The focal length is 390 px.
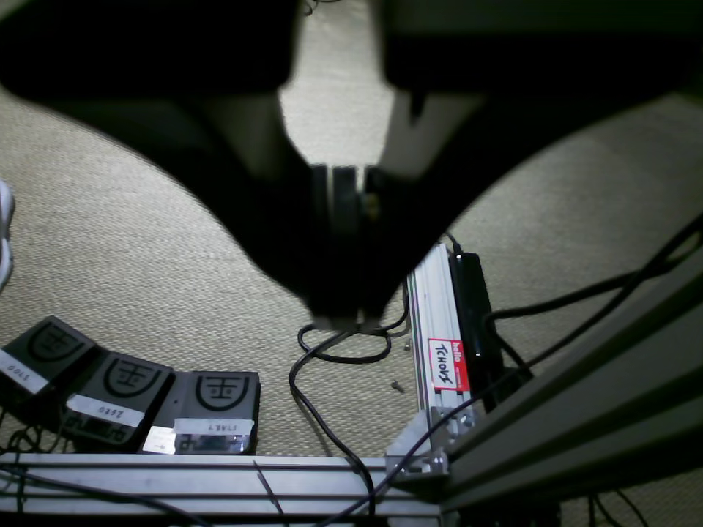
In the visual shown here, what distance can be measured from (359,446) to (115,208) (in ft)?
1.989

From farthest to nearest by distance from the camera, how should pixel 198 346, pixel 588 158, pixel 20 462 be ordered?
pixel 588 158 > pixel 198 346 > pixel 20 462

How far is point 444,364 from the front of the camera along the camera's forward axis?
57.4 centimetres

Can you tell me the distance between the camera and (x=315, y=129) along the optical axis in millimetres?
973

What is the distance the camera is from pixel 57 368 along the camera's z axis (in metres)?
0.501

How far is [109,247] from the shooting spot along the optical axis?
67.8 centimetres

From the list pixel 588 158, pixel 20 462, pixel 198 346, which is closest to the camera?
pixel 20 462

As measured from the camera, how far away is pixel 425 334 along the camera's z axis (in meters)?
0.600

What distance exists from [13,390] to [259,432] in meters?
0.310

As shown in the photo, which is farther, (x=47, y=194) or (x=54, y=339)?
(x=47, y=194)

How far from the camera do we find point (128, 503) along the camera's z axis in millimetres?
409

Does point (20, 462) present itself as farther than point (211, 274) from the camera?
No

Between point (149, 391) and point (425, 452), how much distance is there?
1.172 ft

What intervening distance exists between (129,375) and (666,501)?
792 mm

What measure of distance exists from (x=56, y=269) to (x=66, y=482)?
367 mm

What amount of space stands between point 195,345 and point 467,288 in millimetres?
439

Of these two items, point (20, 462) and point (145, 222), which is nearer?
point (20, 462)

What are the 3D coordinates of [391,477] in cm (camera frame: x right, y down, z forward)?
(4.5, 24.1, 44.6)

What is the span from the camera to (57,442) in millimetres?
459

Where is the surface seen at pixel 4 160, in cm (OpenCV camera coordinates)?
(-68.9, -20.4, 76.2)

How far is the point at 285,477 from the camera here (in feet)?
1.484

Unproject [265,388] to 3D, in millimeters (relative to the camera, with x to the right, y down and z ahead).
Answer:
(-127, 185, 573)

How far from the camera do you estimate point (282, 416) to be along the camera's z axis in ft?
1.813
